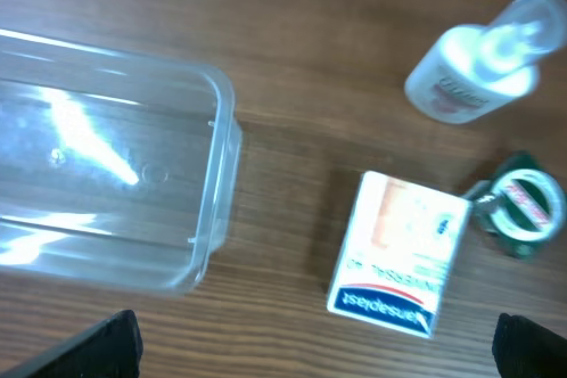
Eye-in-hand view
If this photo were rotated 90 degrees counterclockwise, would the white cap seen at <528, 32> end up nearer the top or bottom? top
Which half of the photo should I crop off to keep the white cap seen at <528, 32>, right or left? left
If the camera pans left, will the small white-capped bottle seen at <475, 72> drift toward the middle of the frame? no
